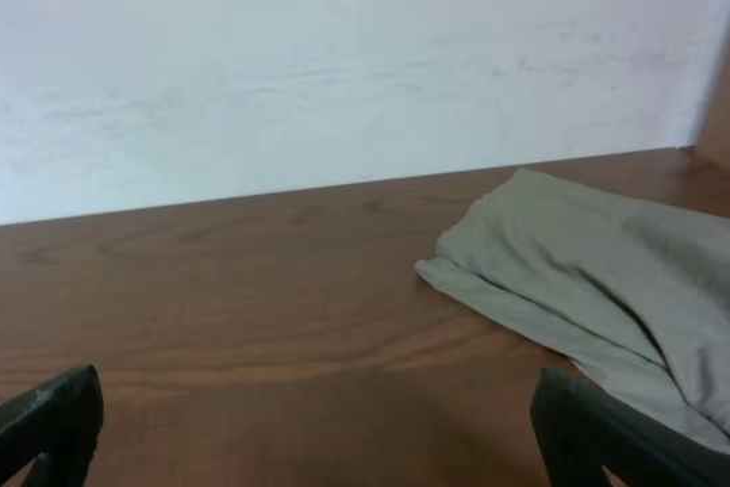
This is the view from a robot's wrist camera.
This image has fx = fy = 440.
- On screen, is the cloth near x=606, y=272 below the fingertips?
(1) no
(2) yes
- (1)
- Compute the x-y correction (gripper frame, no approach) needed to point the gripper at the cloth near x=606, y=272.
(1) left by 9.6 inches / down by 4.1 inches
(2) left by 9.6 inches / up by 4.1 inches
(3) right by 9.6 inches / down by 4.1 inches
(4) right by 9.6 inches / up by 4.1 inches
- (3)
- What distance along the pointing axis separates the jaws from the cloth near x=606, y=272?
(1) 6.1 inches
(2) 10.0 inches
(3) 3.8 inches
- (2)
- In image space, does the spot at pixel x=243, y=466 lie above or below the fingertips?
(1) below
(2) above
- (1)
